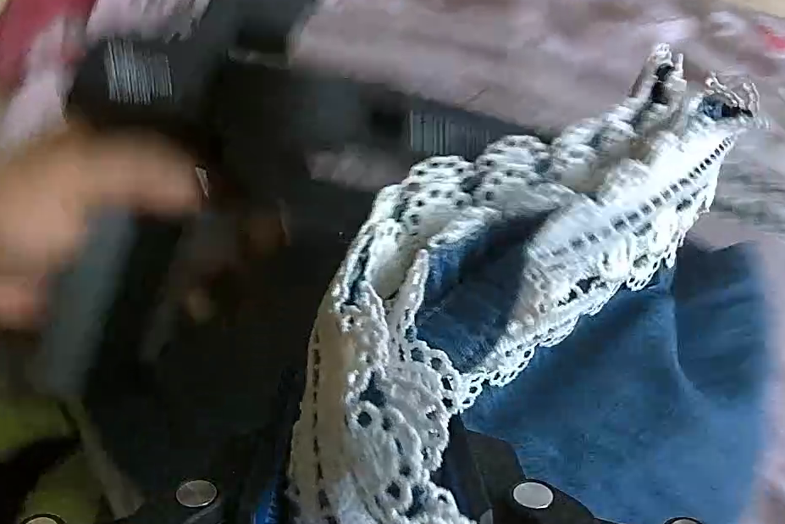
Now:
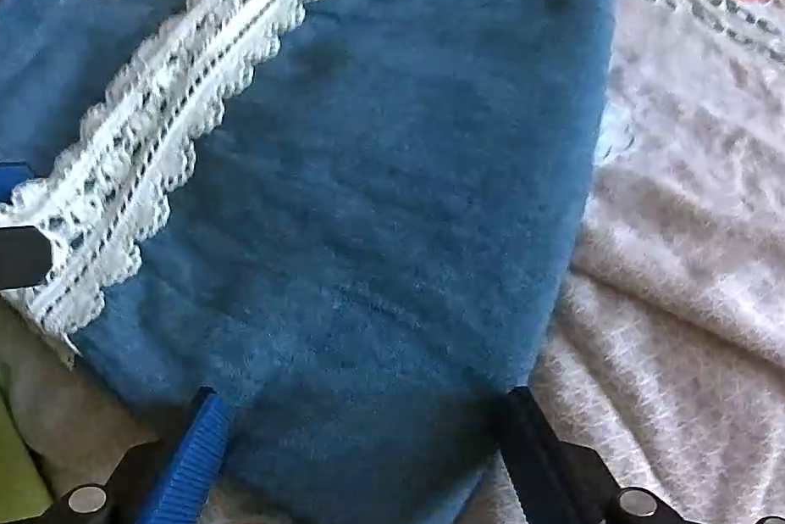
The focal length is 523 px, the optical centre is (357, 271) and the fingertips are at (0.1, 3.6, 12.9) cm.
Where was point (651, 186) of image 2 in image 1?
[771, 489]
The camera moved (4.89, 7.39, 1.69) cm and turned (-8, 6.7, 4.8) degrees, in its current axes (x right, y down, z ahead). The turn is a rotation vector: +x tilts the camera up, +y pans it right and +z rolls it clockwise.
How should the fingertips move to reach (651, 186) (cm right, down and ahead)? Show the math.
In image 1: (771, 489)
Lens distortion: too large to triangulate
Estimated depth ≈ 14.2 cm
Right of the camera ≈ 9.1 cm
Down from the camera ≈ -2.6 cm
Offset = (right, down, depth) − fingertips = (9.1, -2.6, 14.2) − (0.1, 3.6, 12.9) = (9.0, -6.2, 1.3) cm
Would the fingertips close on that exact spot? no
